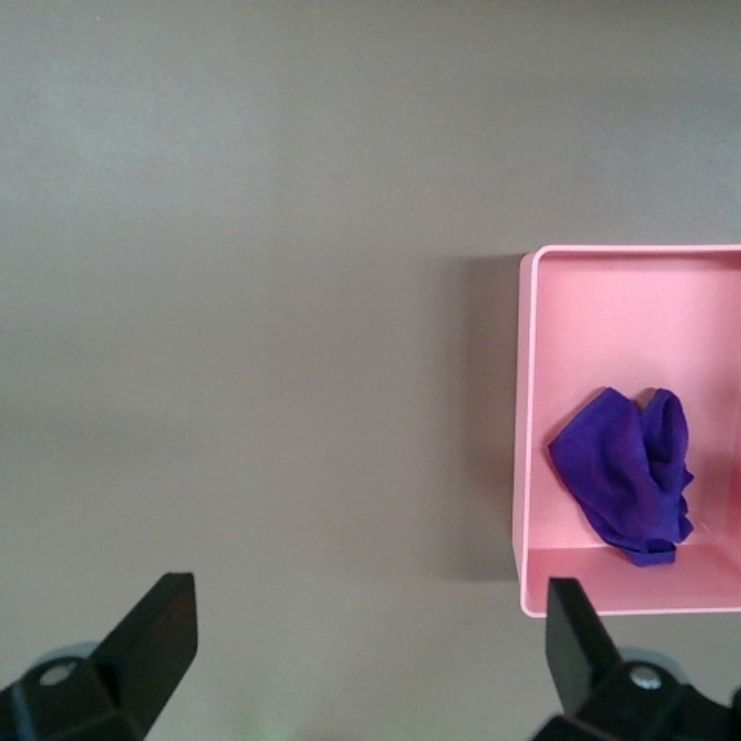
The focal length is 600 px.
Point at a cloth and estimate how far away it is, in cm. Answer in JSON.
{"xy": [618, 456], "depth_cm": 55.3}
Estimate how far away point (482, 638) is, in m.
0.648
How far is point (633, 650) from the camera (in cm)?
65.6
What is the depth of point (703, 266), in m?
0.558
